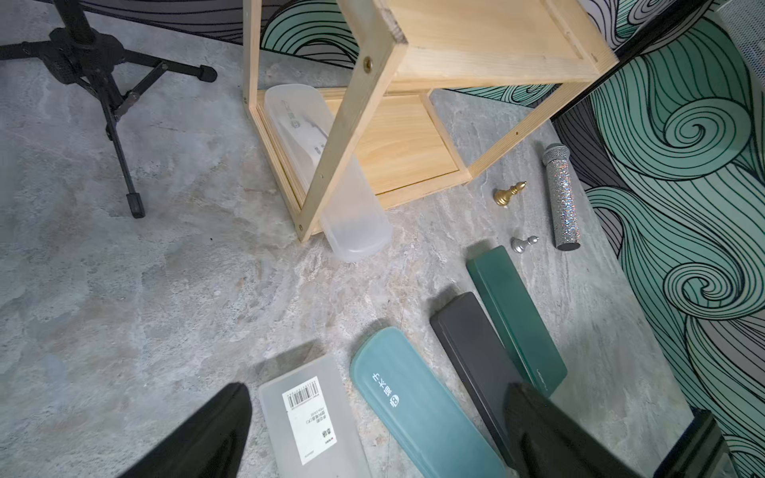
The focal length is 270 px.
<question>Along the direction of approach, how far does the silver pawn lie ahead of the tips? Use metres.</question>
<answer>Roughly 0.349 meters</answer>
<question>With depth held fixed, what translation aligns the gripper with the teal-blue case near (x=415, y=405)? Use metres.</question>
<answer>Right by 0.040 meters, down by 0.183 meters</answer>
<question>Which way must you shift to be aligned with the dark green case near (x=524, y=335): left or right?</question>
<answer>Right</answer>
<question>Figure out whether the silver pawn lies left or right of the hand.</question>
<answer>Right</answer>
<question>Estimate how much forward motion is left before the fingertips draw level with the dark green case near (x=524, y=335). Use metres.</question>
<answer>Roughly 0.217 meters</answer>
